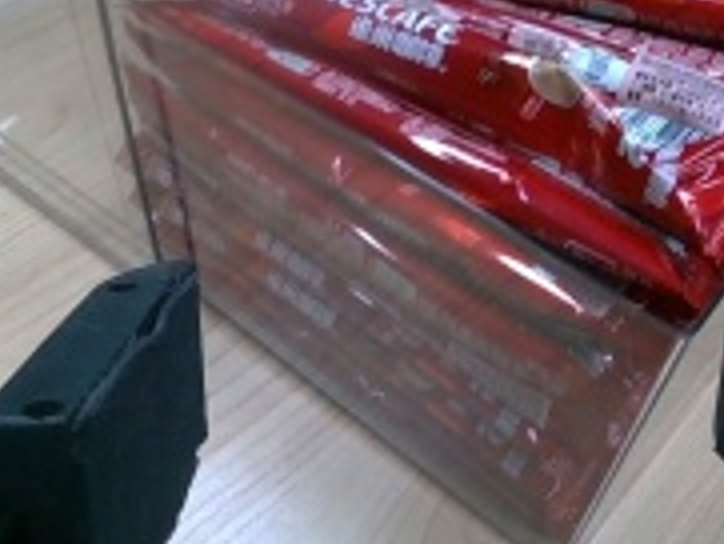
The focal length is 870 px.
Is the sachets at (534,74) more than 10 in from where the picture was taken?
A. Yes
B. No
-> B
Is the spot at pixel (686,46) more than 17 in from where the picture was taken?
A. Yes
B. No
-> B
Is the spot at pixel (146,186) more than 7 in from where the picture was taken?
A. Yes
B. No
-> A
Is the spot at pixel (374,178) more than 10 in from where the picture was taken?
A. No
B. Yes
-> A
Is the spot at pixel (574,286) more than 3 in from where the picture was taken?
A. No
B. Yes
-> B
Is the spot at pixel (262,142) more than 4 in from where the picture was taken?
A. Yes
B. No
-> A
